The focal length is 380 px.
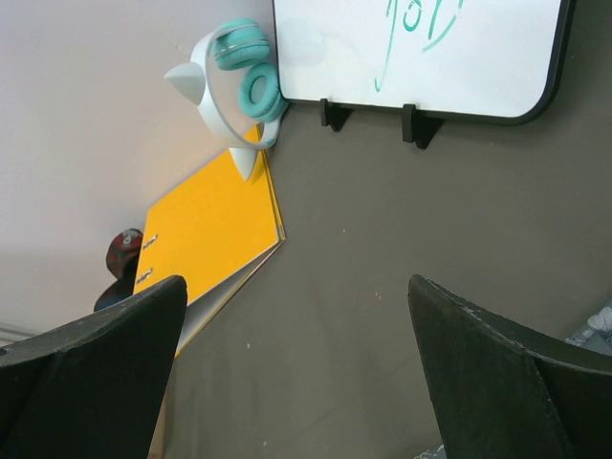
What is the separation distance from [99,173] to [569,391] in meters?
0.76

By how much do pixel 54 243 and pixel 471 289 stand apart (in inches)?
31.60

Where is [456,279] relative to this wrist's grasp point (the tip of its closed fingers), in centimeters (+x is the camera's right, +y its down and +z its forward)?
(10.5, 1.2, 10.3)

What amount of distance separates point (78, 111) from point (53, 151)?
0.09 metres

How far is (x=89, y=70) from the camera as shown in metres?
0.56

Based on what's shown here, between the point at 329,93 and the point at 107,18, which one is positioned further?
the point at 107,18

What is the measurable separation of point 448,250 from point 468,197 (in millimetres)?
41

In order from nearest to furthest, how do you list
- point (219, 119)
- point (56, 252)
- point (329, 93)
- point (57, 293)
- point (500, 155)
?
point (500, 155) < point (329, 93) < point (219, 119) < point (56, 252) < point (57, 293)

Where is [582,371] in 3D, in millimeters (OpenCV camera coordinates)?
(46, 23, 61)

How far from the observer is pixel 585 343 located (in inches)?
7.12

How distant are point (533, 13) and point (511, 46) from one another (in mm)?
19

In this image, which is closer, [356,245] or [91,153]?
[356,245]

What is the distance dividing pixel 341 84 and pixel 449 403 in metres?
0.36

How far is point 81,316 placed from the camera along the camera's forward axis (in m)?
0.91

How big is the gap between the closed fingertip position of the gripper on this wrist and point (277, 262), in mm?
291

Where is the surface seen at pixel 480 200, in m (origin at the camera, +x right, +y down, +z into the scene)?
(0.123, -0.023, 0.262)

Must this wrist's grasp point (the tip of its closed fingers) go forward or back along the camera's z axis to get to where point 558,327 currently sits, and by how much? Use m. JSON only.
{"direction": "forward", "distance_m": 0.046}

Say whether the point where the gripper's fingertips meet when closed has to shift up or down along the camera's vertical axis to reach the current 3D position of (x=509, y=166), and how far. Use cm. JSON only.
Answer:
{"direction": "up", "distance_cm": 6.5}

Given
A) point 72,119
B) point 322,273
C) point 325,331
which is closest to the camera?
point 325,331

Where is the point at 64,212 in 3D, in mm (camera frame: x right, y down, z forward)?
(-464, -38, 713)

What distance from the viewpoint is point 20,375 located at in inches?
2.43

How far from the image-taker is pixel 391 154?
1.169 feet

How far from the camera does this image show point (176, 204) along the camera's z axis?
26.65 inches

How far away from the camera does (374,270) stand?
1.034ft

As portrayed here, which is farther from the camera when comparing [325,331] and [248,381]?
[248,381]

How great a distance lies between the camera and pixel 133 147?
65.8 centimetres

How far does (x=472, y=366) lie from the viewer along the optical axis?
9.5 cm
